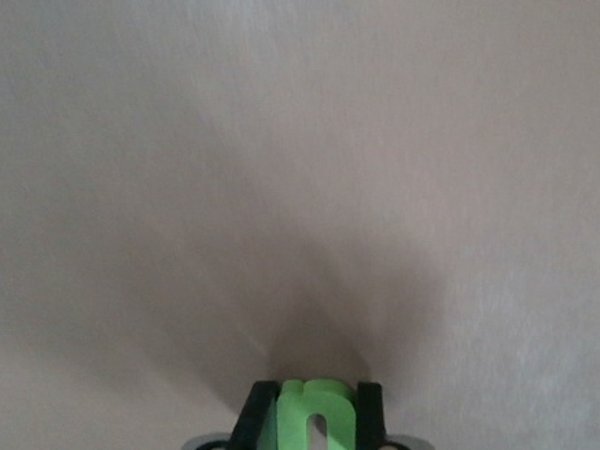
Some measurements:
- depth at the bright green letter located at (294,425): 6.1in
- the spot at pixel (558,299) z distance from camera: 6.0in
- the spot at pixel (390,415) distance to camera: 6.3in
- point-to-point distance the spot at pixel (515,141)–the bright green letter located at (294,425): 4.1in
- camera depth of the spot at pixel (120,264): 6.3in
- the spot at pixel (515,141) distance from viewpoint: 5.7in
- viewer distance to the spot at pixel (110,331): 6.5in
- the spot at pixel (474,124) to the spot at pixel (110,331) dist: 4.8in
